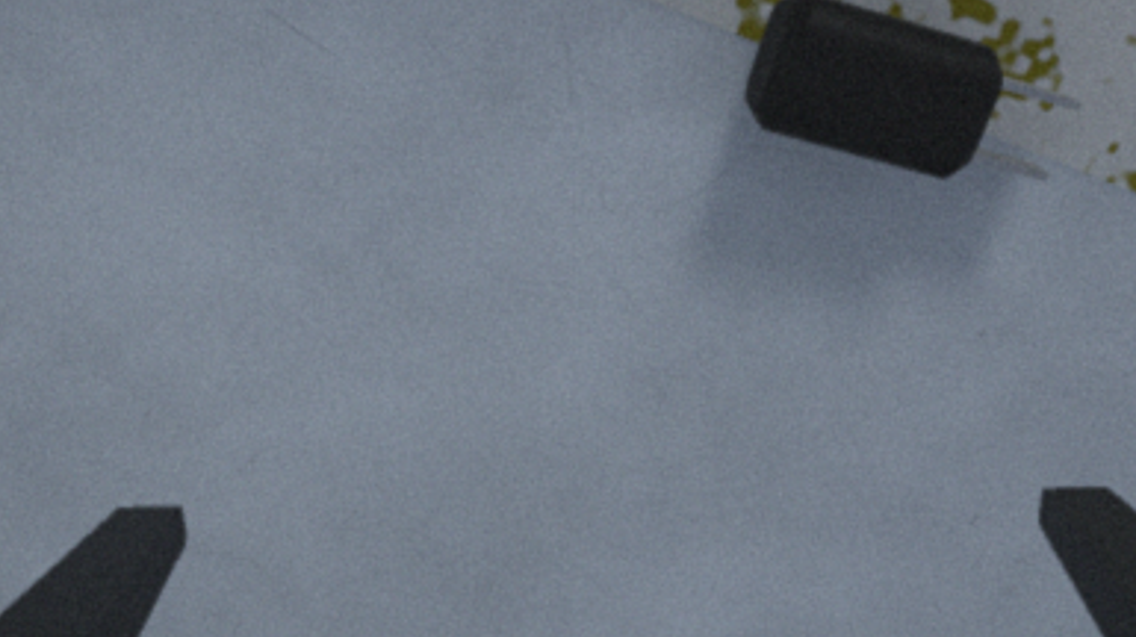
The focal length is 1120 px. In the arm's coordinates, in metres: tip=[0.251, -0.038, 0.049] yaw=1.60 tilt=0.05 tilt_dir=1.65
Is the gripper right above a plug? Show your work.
Plug: at (880, 86)
Where the gripper would land: (583, 265)
Error right in the picture ≈ 0.047 m
Error up in the picture ≈ 0.036 m
Picture right, in the arm's axes = (cos(yaw), sin(yaw)) = (cos(1.60), sin(1.60)) = (-0.029, 1.000)
Picture up, in the arm's axes = (-sin(yaw), cos(yaw)) = (-1.000, -0.029)
Move = error right · picture right + error up · picture up = 0.047 · (-0.029, 1.000) + 0.036 · (-1.000, -0.029) = (-0.037, 0.046) m
Target = tip + move = (0.251, -0.038) + (-0.037, 0.046) = (0.214, 0.008) m
Distance to move = √((-0.037)² + 0.046²) = 0.059 m
Lined up (within 0.02 m)? 0.059 ≥ 0.02, so no
